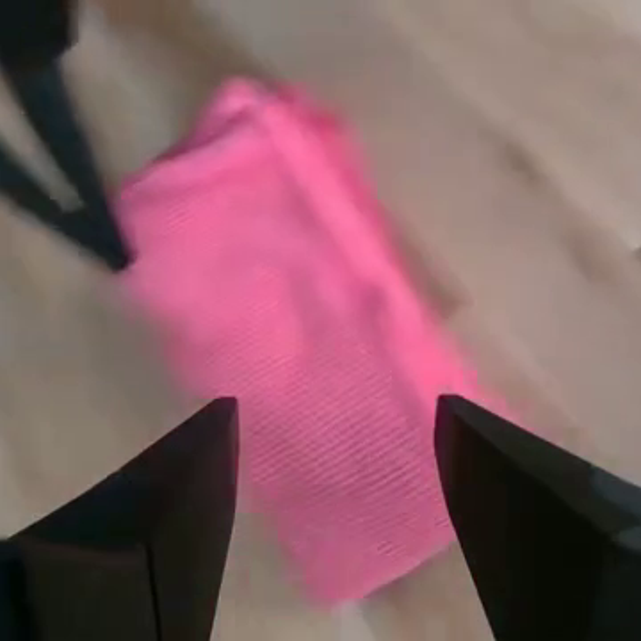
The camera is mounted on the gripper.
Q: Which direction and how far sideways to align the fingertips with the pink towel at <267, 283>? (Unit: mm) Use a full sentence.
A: The side-to-side move that centers the gripper on the pink towel at <267, 283> is 18 mm to the left.
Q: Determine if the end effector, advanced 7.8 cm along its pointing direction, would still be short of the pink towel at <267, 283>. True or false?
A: true
